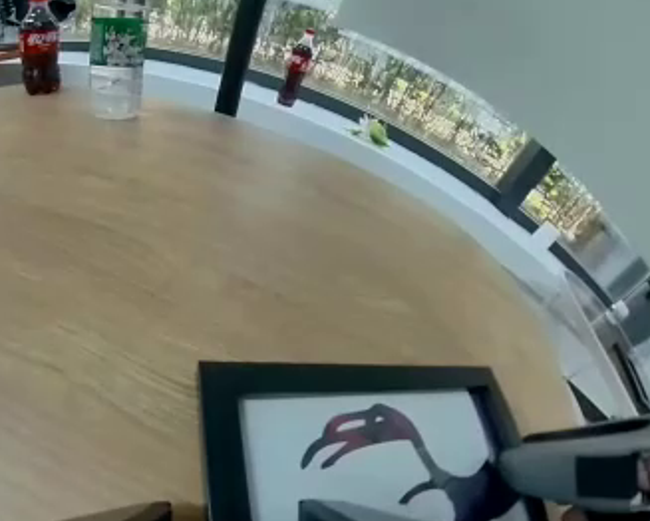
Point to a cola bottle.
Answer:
[42,44]

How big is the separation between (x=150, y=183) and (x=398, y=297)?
0.211 metres

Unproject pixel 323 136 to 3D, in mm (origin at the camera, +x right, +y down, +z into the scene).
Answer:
(5, -361, 908)

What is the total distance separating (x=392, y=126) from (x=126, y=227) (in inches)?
44.63

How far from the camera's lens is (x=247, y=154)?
1.083 ft

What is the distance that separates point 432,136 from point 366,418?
1.257m

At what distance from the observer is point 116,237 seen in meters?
0.156

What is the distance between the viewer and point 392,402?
0.418 ft

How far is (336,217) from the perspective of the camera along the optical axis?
0.953ft

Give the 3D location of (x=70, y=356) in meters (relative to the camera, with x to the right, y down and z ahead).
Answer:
(-0.106, 0.035, 0.092)

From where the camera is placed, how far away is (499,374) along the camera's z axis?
0.231 metres

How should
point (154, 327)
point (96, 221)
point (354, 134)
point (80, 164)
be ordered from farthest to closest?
point (354, 134)
point (80, 164)
point (96, 221)
point (154, 327)

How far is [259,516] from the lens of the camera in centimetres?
7.5

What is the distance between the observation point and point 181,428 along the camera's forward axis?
0.309 ft

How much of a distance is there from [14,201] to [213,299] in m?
0.166

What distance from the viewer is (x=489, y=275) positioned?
1.244 ft

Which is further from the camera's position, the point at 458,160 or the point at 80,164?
the point at 458,160

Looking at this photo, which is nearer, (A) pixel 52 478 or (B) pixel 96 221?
(A) pixel 52 478
